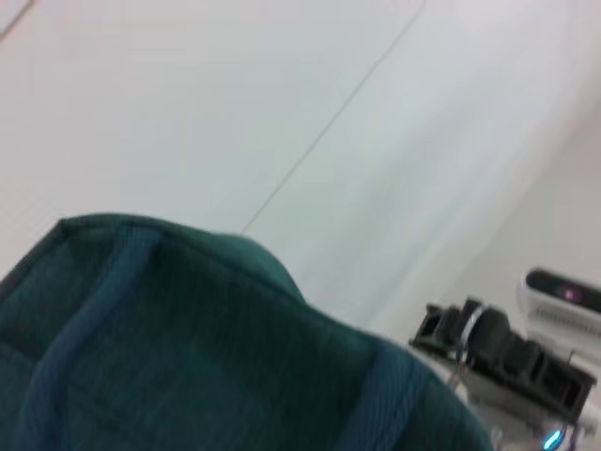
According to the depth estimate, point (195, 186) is 59 cm from the camera.
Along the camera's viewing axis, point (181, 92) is 50 cm out.
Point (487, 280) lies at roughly 160 cm from the camera.
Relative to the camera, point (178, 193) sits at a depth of 57 cm.
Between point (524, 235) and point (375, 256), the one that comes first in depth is point (375, 256).
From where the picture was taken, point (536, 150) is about 146 cm away.
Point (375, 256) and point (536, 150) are 68 cm apart.
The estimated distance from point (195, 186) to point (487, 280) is 121 cm.
